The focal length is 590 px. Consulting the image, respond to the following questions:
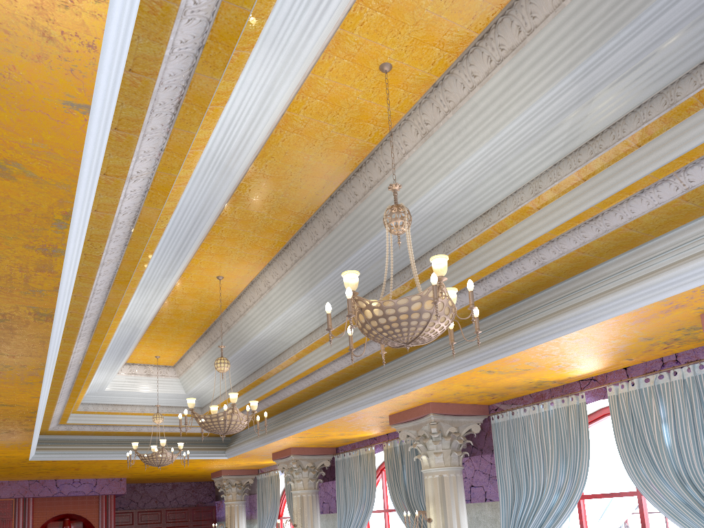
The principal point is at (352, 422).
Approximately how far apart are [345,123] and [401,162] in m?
0.57

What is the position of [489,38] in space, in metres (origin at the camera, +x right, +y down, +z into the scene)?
(0.92, -2.58, 3.95)

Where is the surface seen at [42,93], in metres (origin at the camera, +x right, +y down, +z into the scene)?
(-1.04, -1.10, 1.98)

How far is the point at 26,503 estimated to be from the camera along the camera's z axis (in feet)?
51.9

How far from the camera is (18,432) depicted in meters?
8.42

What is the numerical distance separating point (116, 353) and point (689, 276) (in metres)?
7.67

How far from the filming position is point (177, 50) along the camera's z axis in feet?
8.43

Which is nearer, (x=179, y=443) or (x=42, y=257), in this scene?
(x=42, y=257)

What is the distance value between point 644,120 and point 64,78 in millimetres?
3438

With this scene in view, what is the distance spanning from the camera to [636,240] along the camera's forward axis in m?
4.69

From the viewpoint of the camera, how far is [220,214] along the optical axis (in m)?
6.11

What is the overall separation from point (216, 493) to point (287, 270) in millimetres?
14317

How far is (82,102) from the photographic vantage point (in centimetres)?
203

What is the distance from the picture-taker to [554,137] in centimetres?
425

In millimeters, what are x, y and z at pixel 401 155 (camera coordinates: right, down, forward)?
(416, -2264, 4986)

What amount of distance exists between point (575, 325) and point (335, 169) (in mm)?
2589

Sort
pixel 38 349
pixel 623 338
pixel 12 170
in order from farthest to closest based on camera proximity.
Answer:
pixel 623 338, pixel 38 349, pixel 12 170

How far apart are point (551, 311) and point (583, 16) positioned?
7.86ft

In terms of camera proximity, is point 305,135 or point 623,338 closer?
point 305,135

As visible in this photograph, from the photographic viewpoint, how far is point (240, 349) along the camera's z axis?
9.23m

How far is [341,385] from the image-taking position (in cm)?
921

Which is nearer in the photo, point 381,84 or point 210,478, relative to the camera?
point 381,84

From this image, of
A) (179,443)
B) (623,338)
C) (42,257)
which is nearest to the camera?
(42,257)
